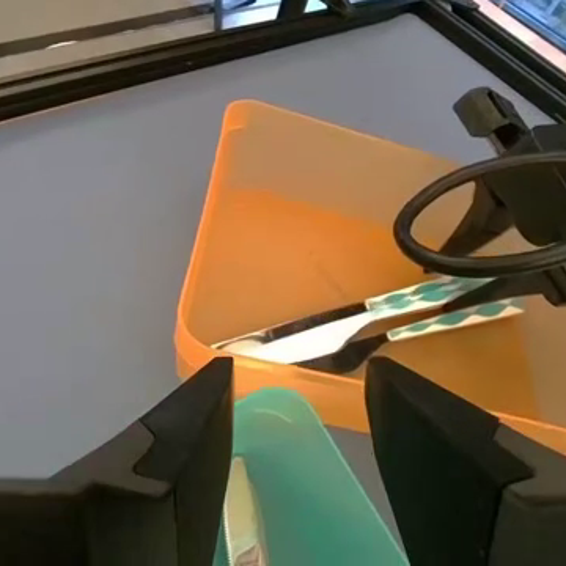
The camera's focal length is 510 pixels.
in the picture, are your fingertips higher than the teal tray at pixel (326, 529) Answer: Yes.
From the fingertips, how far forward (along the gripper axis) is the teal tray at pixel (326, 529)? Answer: 7.7 cm more.
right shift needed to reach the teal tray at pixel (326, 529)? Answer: Yes
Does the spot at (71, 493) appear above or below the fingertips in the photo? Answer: In the photo, the spot at (71, 493) is below the fingertips.
